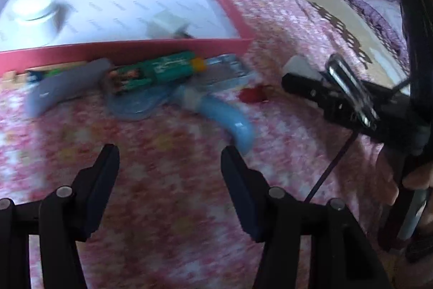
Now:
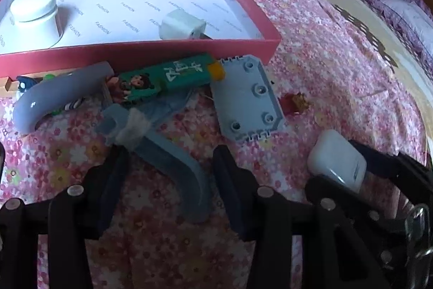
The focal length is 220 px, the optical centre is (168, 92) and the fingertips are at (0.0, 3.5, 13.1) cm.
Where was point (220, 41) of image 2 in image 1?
[199, 40]
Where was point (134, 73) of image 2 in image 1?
[130, 67]
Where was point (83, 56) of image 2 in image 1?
[82, 53]
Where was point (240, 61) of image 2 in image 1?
[219, 55]
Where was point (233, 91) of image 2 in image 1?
[213, 82]
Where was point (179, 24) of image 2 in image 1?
[164, 24]
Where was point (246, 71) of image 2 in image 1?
[224, 65]
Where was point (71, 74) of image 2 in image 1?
[75, 69]
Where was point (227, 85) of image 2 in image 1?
[208, 77]
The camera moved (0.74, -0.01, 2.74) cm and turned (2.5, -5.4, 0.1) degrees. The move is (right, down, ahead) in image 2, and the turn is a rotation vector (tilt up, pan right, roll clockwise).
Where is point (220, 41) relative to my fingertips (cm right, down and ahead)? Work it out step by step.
In image 1: (199, 40)
Lens distortion: small
Without the rotation = (199, 40) rotated by (-2.5, 5.4, -0.1) degrees = (220, 49)
Parallax in y = 49 - 41 = 8 px, too small to triangulate
Depth by eye ~ 14.9 cm
Right of the camera ~ 3.6 cm
Down from the camera ~ -3.6 cm
Offset = (right, down, depth) - fingertips = (3.6, -3.6, 14.9) - (0.0, 3.5, 13.1) = (3.6, -7.1, 1.8) cm
Between the fingers? no
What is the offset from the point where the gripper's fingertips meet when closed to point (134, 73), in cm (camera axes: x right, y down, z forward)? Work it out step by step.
In image 1: (130, 67)
Lens distortion: small
Without the rotation = (130, 67) rotated by (-2.5, 5.4, -0.1) degrees = (151, 77)
Parallax in x = 151 - 134 = 17 px
Pixels from centre = 151 - 168 = -17 px
Depth = (focal length * move right - pixels from centre * move ahead) / parallax = (220 * 0.74 - (-17) * 2.74) / 17 = (162.8 - (-46.58)) / 17 = 209.38 / 17 = 12.3 cm
Right of the camera = (x - centre x) * depth / focal length = (134 - 168) * 12.3 / 220 = -1.9 cm
Down from the camera = (y - centre y) * depth / focal length = (73 - 92) * 12.3 / 220 = -1.1 cm
Offset = (right, down, depth) - fingertips = (-1.9, -1.1, 12.3) - (0.0, 3.5, 13.1) = (-1.9, -4.6, -0.8) cm
Between the fingers? no
